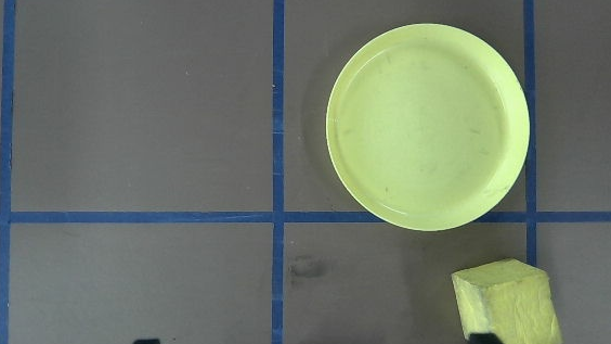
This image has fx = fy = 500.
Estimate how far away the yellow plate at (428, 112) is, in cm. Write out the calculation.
Actual size ≈ 18.4 cm
Opposite edges: (427, 24), (427, 229)
Size in the image = 229 − 24 = 205 px
Distance = focal length × actual size ÷ size in the image = 500 × 18.4 ÷ 205 = 44.9 cm
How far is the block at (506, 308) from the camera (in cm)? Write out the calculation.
Actual size ≈ 7.6 cm
Opposite edges: (461, 319), (550, 299)
Size in the image = √((550 − 461)² + (319 − 299)²) = 91 px
Distance = focal length × actual size ÷ size in the image = 500 × 7.6 ÷ 91 = 41.8 cm
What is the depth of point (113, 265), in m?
0.446
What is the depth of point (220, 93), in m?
0.453
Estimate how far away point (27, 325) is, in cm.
44.2
